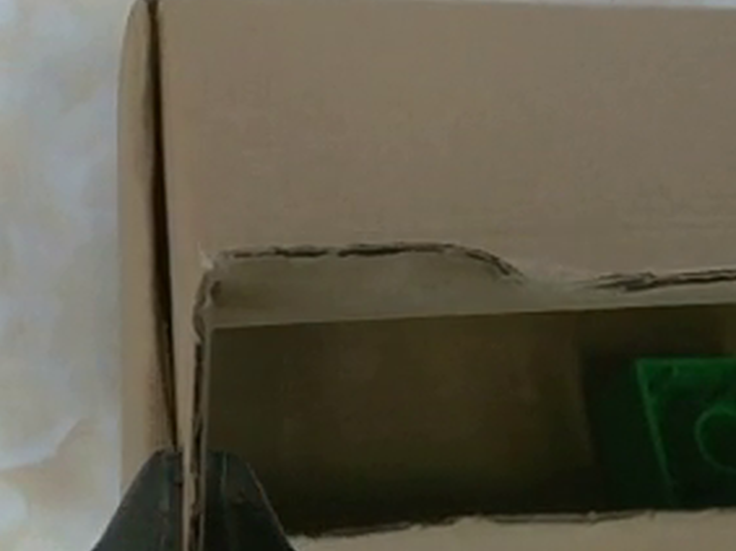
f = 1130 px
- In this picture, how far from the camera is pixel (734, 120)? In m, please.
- I'd say 0.187 m.
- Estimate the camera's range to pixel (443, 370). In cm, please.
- Close to 24.2 cm.
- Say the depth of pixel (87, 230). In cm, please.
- It's roughly 23.5 cm from the lens.
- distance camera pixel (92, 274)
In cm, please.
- That's 23.4 cm.
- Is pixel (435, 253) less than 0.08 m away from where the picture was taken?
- nope
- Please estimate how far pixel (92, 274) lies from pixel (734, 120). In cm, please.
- About 12.6 cm, straight-line.
